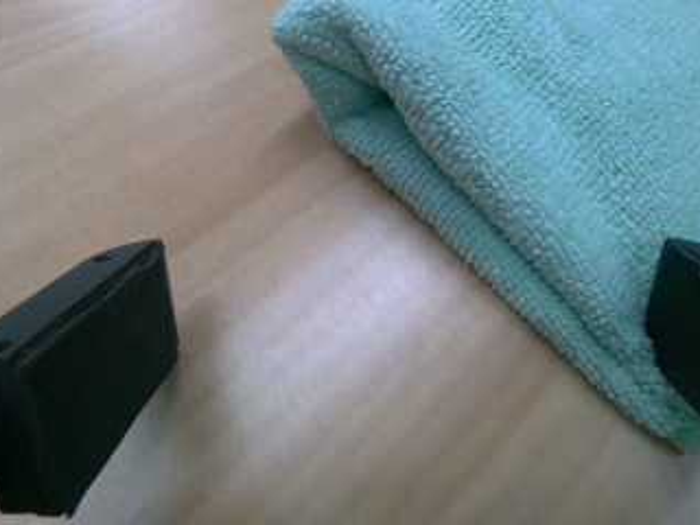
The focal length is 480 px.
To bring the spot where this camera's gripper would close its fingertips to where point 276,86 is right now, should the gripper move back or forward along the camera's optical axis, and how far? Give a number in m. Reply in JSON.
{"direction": "forward", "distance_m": 0.018}

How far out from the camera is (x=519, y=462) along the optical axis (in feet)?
0.288

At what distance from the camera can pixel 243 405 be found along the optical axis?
0.310ft

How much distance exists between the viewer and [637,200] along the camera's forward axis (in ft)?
0.286

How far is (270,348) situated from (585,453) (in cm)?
6.5

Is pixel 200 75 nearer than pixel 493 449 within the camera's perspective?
No

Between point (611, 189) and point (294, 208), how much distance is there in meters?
0.068

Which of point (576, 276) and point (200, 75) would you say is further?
point (200, 75)

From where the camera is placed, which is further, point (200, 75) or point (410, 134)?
point (200, 75)

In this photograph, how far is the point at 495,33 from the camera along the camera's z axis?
93 millimetres

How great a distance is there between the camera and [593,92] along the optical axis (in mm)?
92

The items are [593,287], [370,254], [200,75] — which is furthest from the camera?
[200,75]

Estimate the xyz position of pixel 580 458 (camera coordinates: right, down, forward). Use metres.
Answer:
(0.044, 0.037, 0.088)

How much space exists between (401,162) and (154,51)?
0.278ft

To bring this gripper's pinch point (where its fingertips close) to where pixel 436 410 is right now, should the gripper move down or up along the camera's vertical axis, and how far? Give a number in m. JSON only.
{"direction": "down", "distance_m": 0.027}

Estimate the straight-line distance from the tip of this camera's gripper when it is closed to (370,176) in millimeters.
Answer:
26

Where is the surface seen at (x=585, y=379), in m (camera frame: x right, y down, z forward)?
(0.046, 0.023, 0.090)

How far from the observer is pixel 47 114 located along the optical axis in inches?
5.02

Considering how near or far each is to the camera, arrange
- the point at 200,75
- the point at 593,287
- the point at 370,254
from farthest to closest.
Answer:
the point at 200,75, the point at 370,254, the point at 593,287

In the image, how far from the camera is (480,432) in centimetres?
9.0

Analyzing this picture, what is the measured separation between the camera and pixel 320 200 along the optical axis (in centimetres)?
11.3

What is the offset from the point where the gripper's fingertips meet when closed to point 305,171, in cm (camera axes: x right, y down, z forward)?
(-2.7, -2.4, 0.6)

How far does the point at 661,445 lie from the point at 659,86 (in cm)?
7.3

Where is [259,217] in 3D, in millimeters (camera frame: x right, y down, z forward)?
(-21, -10, 112)

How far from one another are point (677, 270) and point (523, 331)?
0.032 m

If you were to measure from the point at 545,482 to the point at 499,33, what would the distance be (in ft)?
0.287

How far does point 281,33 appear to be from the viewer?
9.3cm
